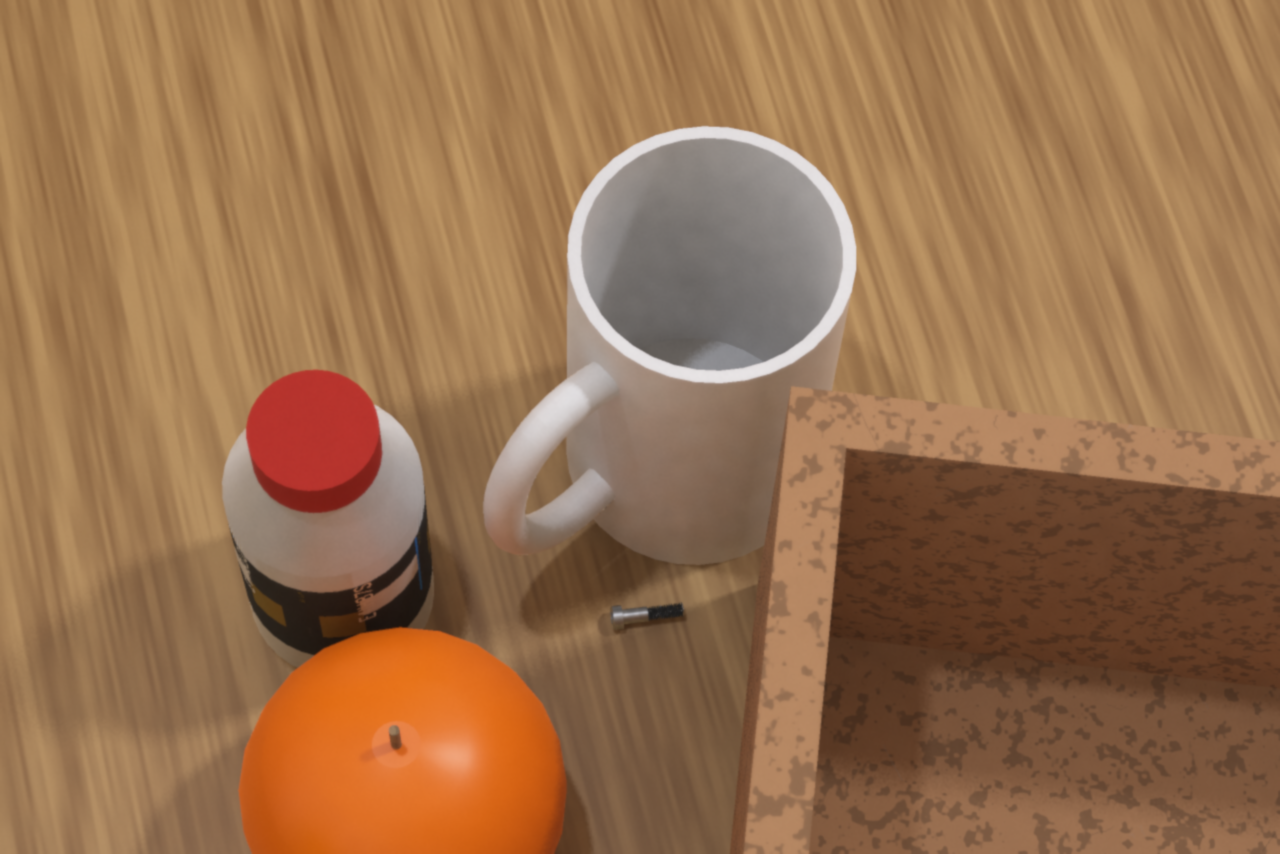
Give me the direct distance from the bottle at (327, 516) to the bolt at (643, 614). Answer in centimeters.

~11.0 cm

Next, the distance between the surface at (385, 430) and the mug at (692, 295). Answer in centimeters.

~11.0 cm

Guess how far the surface at (932, 759) is from the lens. Answer in centimeters.

~74.0 cm

